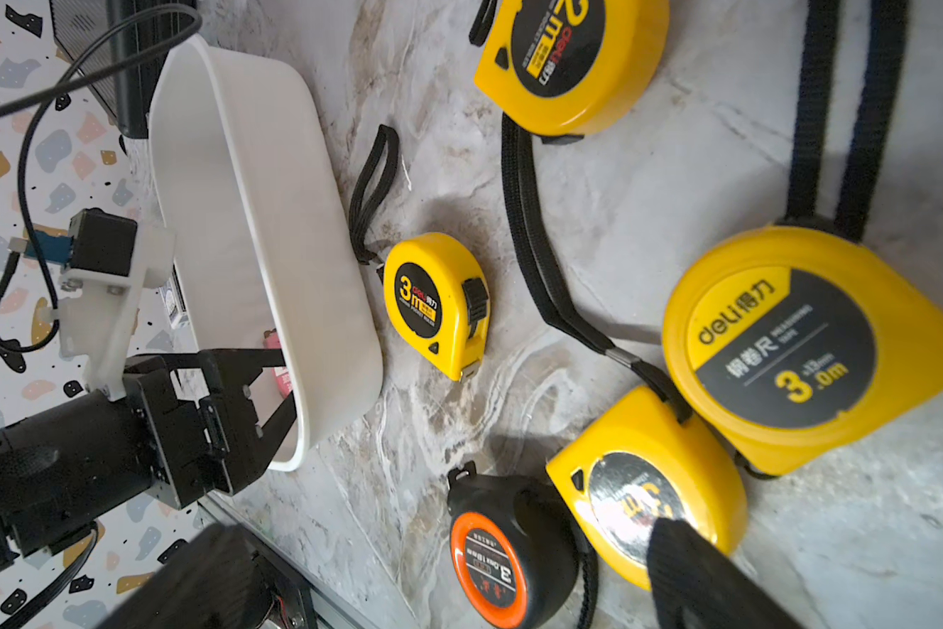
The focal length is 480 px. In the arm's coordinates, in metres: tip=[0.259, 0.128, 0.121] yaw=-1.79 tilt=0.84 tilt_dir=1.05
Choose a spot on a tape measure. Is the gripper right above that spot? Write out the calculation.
Tape measure: pixel (438, 303)
Where the gripper would land: (657, 393)
Offset right in the image ≈ -0.093 m
Offset up in the image ≈ 0.010 m
Image right, in the arm's axes = (cos(yaw), sin(yaw)) = (cos(-1.79), sin(-1.79)) = (-0.217, -0.976)
Image up, in the arm's axes = (-sin(yaw), cos(yaw)) = (0.976, -0.217)
Move = offset right × image right + offset up × image up = -0.093 × (-0.217, -0.976) + 0.010 × (0.976, -0.217) = (0.030, 0.089) m
Goal = tip + move = (0.259, 0.128) + (0.030, 0.089) = (0.289, 0.217) m
Length of the move = √(0.030² + 0.089²) = 0.094 m
Lined up (within 0.02 m)? 0.094 ≥ 0.02, so no
